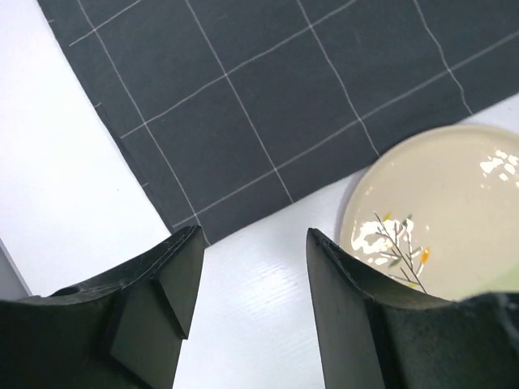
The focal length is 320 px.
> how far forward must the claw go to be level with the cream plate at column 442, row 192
About 10.0 cm
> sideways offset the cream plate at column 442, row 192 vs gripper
16.2 cm to the right
